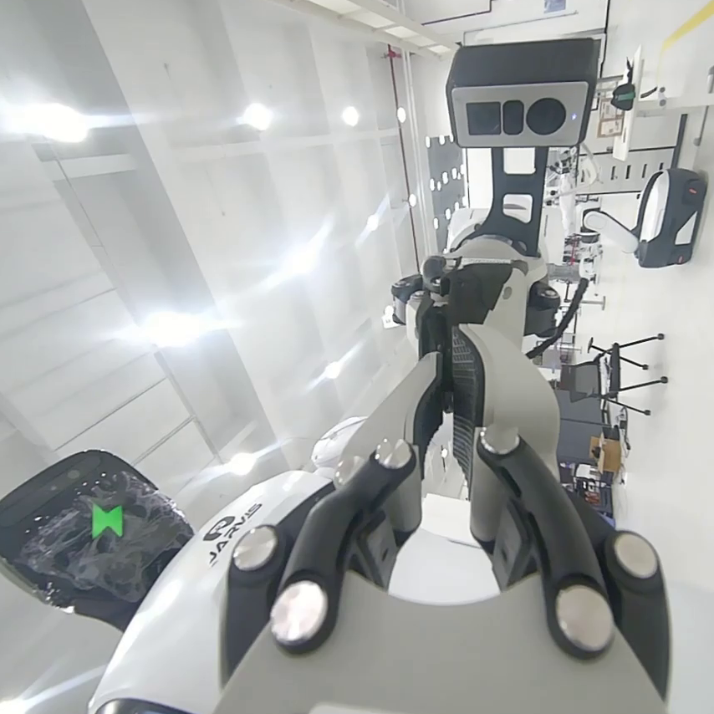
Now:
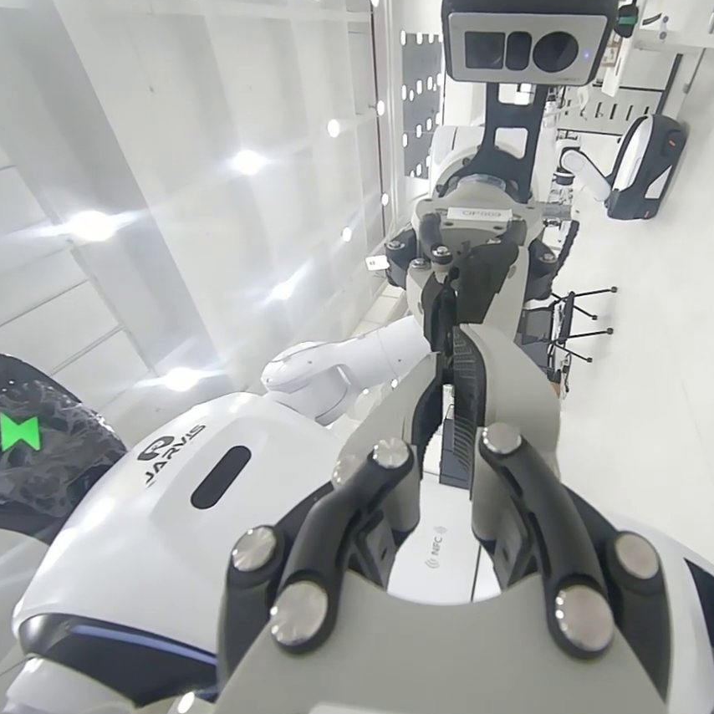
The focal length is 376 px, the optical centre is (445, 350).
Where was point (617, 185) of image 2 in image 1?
[644, 236]
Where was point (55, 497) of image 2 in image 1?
[132, 581]
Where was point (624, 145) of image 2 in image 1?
[645, 200]
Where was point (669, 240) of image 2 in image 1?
[708, 281]
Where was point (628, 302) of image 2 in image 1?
[678, 348]
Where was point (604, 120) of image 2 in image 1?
[621, 181]
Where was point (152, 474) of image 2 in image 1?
[215, 554]
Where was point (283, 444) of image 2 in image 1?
hidden
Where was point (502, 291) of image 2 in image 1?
moved
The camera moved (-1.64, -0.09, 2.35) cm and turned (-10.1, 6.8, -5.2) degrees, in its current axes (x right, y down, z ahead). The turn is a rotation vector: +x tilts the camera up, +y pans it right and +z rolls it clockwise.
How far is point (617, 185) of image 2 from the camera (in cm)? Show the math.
Match in image 1: (644, 236)
Lens distortion: small
Without the rotation = (644, 236) rotated by (10.1, -6.8, 5.2) degrees = (613, 185)
Parallax in x = 613 - 617 = -4 px, too small to triangulate
Depth ≈ 275.6 cm
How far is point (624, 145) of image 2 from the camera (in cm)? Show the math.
Match in image 1: (645, 200)
Lens distortion: small
Without the rotation = (645, 200) rotated by (10.1, -6.8, 5.2) degrees = (621, 146)
Parallax in x = 621 - 624 = -3 px, too small to triangulate
Depth ≈ 276.8 cm
